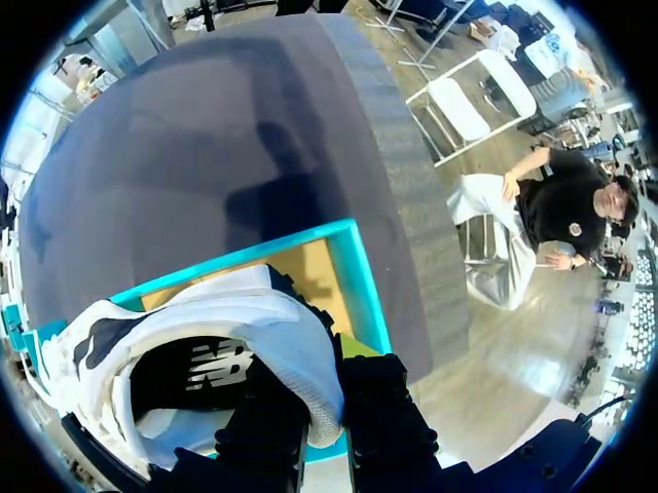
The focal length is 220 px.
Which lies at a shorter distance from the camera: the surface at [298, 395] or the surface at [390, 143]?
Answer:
surface at [298, 395]
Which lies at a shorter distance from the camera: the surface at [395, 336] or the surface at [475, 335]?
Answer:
surface at [395, 336]
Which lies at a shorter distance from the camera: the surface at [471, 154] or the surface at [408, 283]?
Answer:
surface at [408, 283]
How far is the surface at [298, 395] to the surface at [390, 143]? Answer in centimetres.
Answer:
41
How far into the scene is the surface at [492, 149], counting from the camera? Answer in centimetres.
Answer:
135
